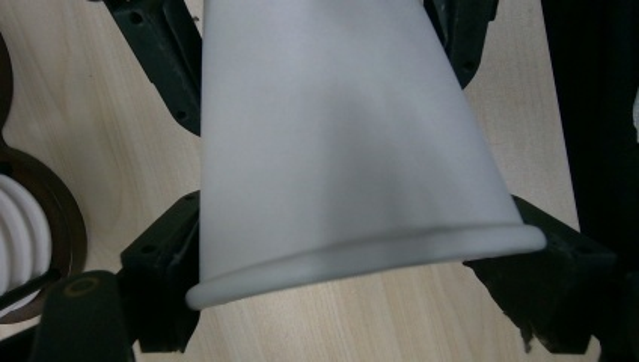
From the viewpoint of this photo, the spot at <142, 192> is 18.6 centimetres away.
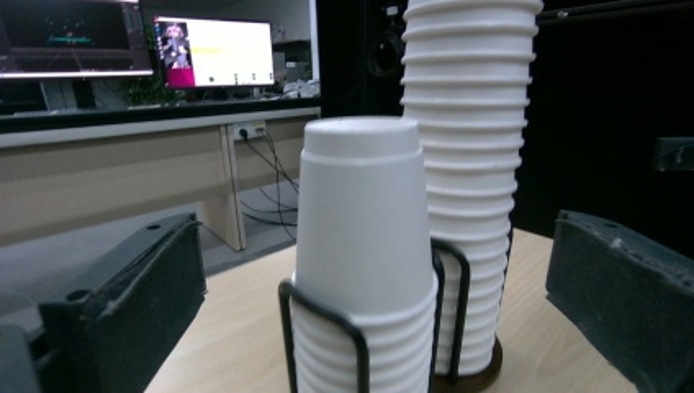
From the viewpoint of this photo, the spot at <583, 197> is 104.1 centimetres away.
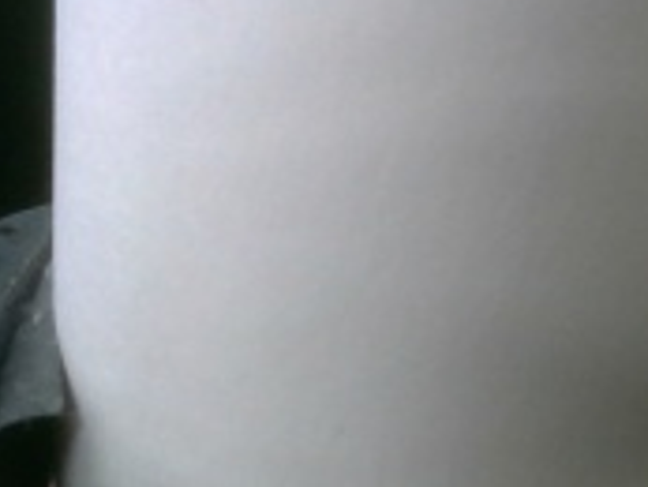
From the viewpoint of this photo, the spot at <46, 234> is 9.0 centimetres away.
